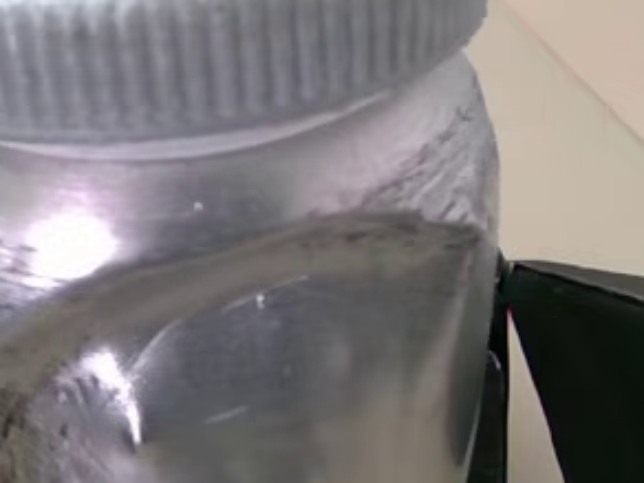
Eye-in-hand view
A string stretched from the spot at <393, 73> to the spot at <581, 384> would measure 4.1cm.
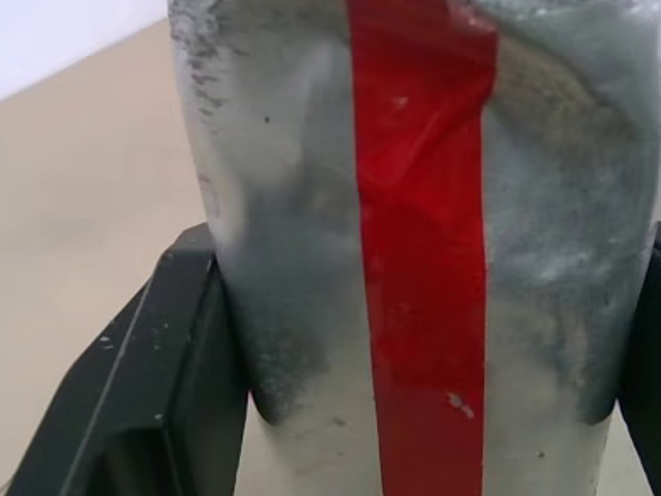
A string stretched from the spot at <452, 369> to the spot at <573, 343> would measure 1.3cm.
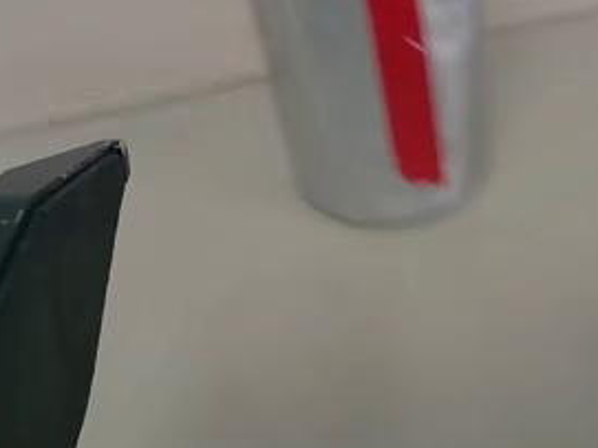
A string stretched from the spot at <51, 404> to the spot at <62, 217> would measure 1.6cm.
